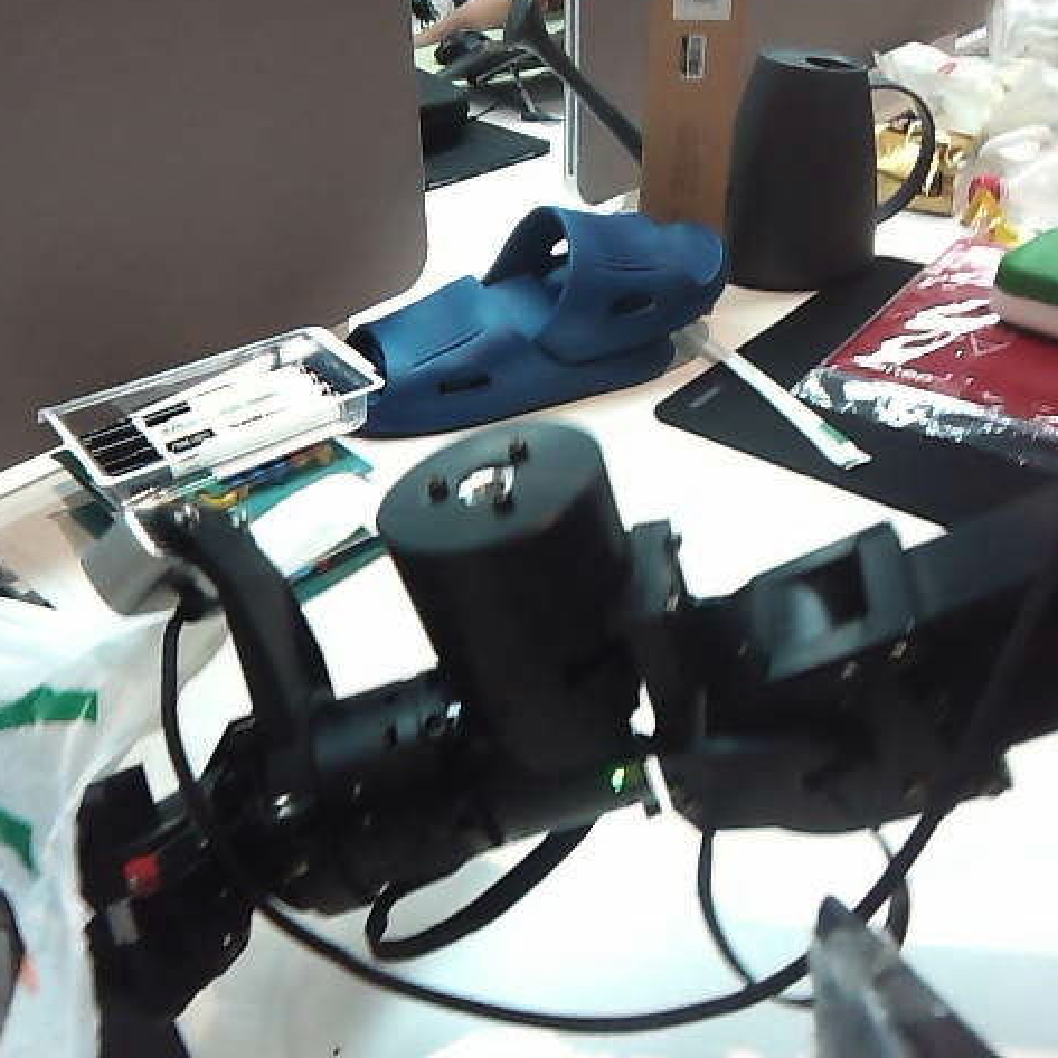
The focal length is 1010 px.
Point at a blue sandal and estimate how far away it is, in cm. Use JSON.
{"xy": [584, 296], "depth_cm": 69.6}
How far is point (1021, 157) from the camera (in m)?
0.97
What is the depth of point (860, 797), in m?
0.25
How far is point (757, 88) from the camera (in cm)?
81.5
